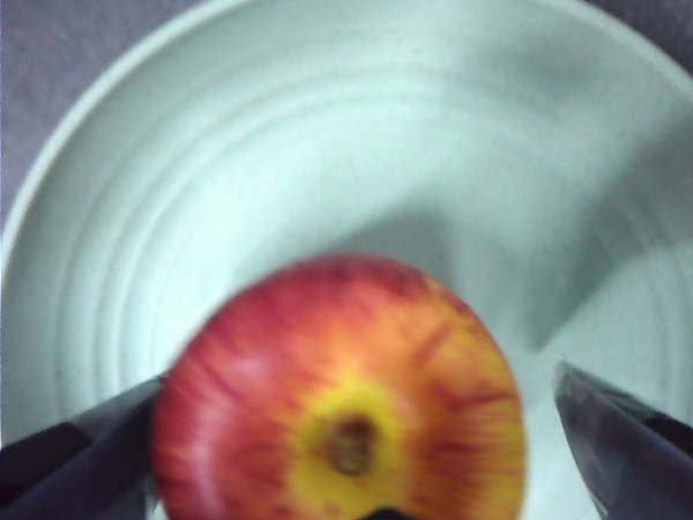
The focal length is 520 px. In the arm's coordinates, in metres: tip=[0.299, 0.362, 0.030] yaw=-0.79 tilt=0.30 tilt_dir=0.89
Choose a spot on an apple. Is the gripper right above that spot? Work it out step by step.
Apple: pixel (344, 392)
Going straight down, the gripper lands at: (378, 376)
Offset right in the image: about -0.004 m
Offset up in the image: about 0.011 m (as if seen from straight overhead; perspective puts the point's pixel below the landing spot)
Image right, in the arm's axes = (cos(yaw), sin(yaw)) = (cos(-0.79), sin(-0.79)) = (0.704, -0.710)
Image up, in the arm's axes = (-sin(yaw), cos(yaw)) = (0.710, 0.704)
Move = offset right * image right + offset up * image up = -0.004 * (0.704, -0.710) + 0.011 * (0.710, 0.704) = (0.005, 0.011) m
Goal = tip + move = (0.299, 0.362) + (0.005, 0.011) = (0.304, 0.373) m
Distance to move = sqrt(0.005^2 + 0.011^2) = 0.012 m
Lined up (within 0.02 m)? 0.012 < 0.02, so yes
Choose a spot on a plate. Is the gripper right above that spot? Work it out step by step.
Plate: pixel (512, 147)
Going straight down, the gripper lands at: (378, 376)
Offset right in the image: about 0.033 m
Offset up in the image: about 0.059 m
Image right, in the arm's axes = (cos(yaw), sin(yaw)) = (cos(-0.79), sin(-0.79)) = (0.704, -0.710)
Image up, in the arm's axes = (-sin(yaw), cos(yaw)) = (0.710, 0.704)
Move = offset right * image right + offset up * image up = 0.033 * (0.704, -0.710) + 0.059 * (0.710, 0.704) = (0.065, 0.018) m
Goal = tip + move = (0.299, 0.362) + (0.065, 0.018) = (0.364, 0.380) m
Distance to move = sqrt(0.065^2 + 0.018^2) = 0.067 m
Lined up (within 0.02 m)? 0.067 >= 0.02, so no
